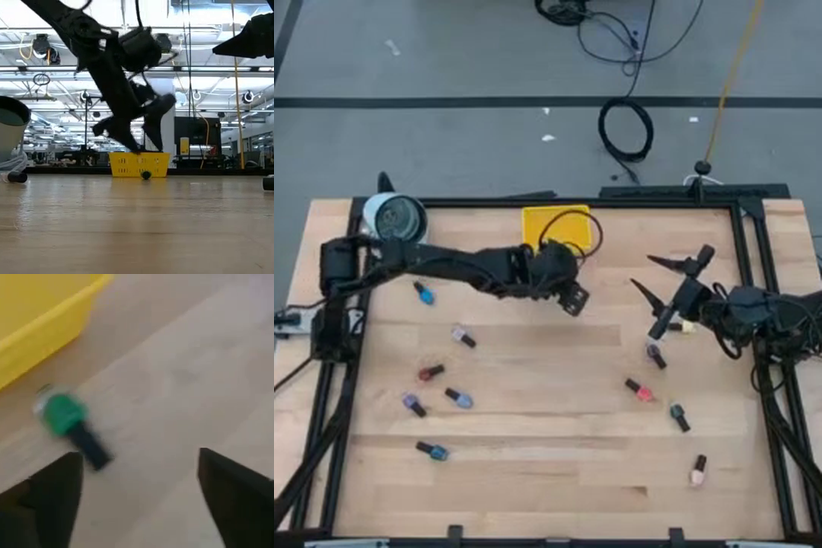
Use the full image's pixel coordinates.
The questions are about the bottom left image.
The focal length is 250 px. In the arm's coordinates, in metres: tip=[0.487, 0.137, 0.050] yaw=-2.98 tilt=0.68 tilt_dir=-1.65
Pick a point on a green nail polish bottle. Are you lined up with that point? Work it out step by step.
Green nail polish bottle: at (65, 418)
Spot straight below the gripper: (116, 468)
Gap right in the image ≈ -0.035 m
Gap up in the image ≈ 0.027 m
Image right, in the arm's axes = (cos(yaw), sin(yaw)) = (cos(-2.98), sin(-2.98)) = (-0.987, -0.161)
Image up, in the arm's axes = (-sin(yaw), cos(yaw)) = (0.161, -0.987)
Move = gap right × image right + gap up × image up = -0.035 × (-0.987, -0.161) + 0.027 × (0.161, -0.987) = (0.039, -0.021) m
Goal = tip + move = (0.487, 0.137) + (0.039, -0.021) = (0.526, 0.116) m
Length of the move = √(0.039² + (-0.021)²) = 0.044 m
Lined up (within 0.02 m)? 0.044 ≥ 0.02, so no
